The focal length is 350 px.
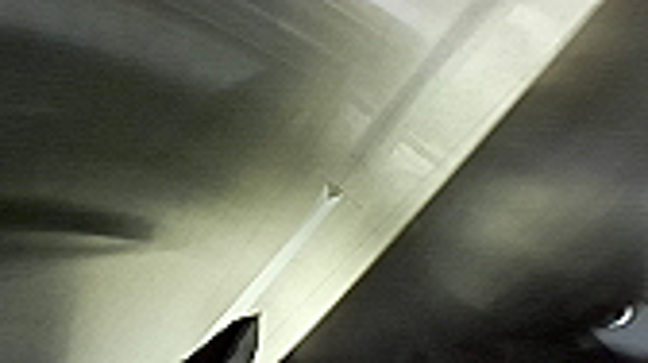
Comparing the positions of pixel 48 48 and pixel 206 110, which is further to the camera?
pixel 206 110

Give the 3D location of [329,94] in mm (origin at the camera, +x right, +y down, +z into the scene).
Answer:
(2, -30, 119)

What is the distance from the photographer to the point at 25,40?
0.065m

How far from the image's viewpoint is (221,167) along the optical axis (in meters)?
0.113

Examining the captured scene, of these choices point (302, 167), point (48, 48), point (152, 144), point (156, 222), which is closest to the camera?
point (48, 48)

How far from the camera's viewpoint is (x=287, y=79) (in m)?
0.102

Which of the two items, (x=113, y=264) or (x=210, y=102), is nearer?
(x=210, y=102)

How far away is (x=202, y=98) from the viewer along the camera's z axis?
0.092 metres

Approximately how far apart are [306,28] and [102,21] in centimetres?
4.7

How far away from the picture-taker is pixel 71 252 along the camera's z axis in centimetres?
10.4

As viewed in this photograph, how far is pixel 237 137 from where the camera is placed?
10.8 centimetres

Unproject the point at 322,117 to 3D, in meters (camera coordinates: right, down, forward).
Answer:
(0.000, -0.023, 0.124)

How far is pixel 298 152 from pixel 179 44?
0.194 feet

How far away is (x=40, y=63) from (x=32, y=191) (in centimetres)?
3.5

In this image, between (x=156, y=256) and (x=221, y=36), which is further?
(x=156, y=256)

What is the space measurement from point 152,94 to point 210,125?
0.062 feet

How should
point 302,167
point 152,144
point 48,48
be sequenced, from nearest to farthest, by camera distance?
point 48,48
point 152,144
point 302,167

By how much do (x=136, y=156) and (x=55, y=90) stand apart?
2.5 centimetres

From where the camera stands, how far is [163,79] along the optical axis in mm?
83

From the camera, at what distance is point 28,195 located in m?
0.086

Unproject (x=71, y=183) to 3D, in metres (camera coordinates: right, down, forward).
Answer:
(-0.065, 0.000, 0.089)

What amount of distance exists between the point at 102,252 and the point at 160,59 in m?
0.068

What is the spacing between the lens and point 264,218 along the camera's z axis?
0.145 meters
